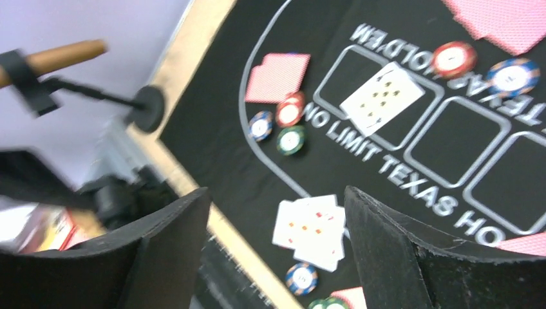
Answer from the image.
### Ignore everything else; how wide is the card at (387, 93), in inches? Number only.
2.5

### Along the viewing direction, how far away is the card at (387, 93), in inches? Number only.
14.8

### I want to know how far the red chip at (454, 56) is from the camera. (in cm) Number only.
32.3

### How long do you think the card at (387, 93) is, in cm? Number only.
9.2

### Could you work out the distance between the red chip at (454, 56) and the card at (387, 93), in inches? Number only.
3.3

